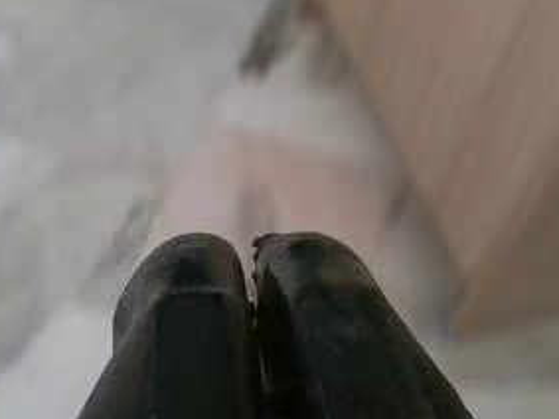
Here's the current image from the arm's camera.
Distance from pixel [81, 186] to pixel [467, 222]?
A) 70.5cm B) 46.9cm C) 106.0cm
B
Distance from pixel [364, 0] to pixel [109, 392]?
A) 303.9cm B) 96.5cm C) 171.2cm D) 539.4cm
B
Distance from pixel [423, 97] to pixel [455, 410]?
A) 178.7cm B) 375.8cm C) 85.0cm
C
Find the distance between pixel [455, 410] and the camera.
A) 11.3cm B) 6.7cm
B
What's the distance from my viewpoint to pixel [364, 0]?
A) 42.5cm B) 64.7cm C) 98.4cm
C
